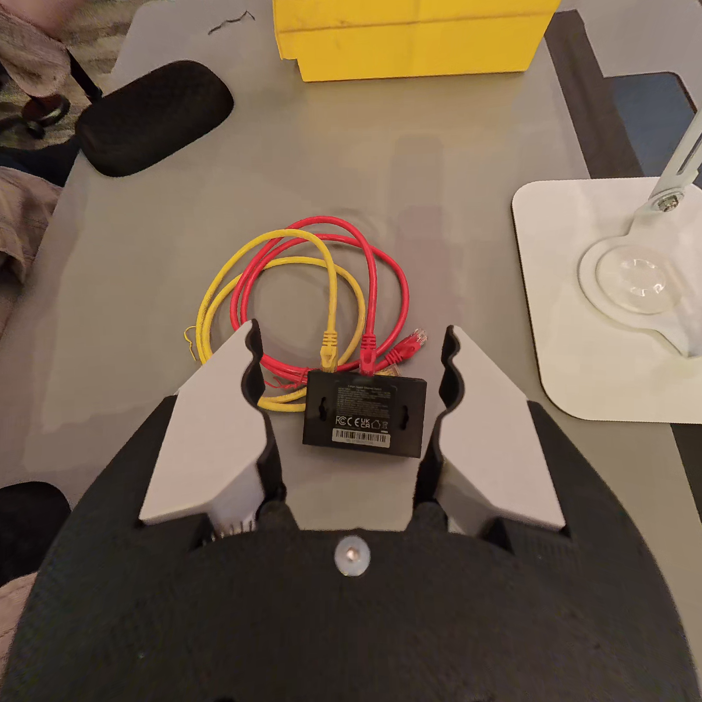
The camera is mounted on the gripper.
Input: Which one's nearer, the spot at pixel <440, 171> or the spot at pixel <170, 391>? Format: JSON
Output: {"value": "spot at pixel <170, 391>"}
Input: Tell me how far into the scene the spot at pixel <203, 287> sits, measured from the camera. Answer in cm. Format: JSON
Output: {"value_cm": 28.7}
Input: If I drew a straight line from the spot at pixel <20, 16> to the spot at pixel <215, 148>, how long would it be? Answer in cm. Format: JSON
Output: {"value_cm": 19.2}
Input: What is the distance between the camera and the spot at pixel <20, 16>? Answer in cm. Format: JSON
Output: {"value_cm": 28.6}
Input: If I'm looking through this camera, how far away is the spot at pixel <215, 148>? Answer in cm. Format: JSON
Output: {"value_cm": 34.8}
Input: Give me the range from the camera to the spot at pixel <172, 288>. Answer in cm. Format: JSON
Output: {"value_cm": 29.0}
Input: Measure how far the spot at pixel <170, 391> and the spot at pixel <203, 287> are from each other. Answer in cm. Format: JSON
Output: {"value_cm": 10.2}
